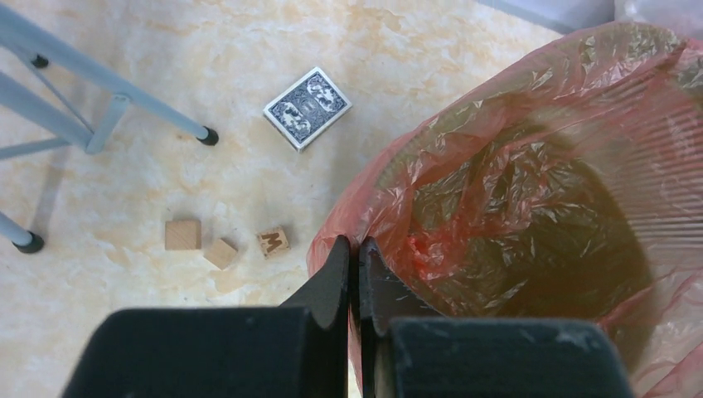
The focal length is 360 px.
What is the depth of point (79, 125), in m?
0.322
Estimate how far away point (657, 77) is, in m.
0.205
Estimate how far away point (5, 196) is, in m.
0.358
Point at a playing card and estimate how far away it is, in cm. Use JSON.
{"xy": [311, 104], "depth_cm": 43.3}
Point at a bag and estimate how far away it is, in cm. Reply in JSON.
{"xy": [526, 205], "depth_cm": 29.3}
